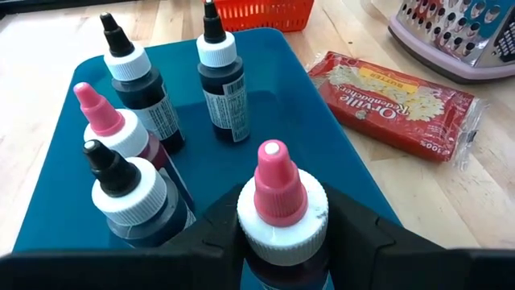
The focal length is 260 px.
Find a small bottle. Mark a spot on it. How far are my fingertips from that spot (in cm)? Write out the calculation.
Where the fingertips would meet: at (284, 193), depth ≈ 11.0 cm
Small bottle: at (283, 205), depth ≈ 7.0 cm
Forward = object depth - fingertip depth = 7.0 - 11.0 = -4.0 cm
Right of the fingertips ≈ -0.4 cm
Down from the fingertips ≈ -0.3 cm
Straight-line distance = sqrt(forward^2 + right^2 + down^2) = sqrt((-4.0)^2 + (-0.4)^2 + (-0.3)^2) = 4.0 cm
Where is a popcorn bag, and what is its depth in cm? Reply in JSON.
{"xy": [421, 116], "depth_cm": 23.6}
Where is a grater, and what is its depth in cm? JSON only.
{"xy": [455, 33], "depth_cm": 26.6}
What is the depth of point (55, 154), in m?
0.16
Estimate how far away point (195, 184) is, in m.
0.22
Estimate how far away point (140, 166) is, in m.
0.11
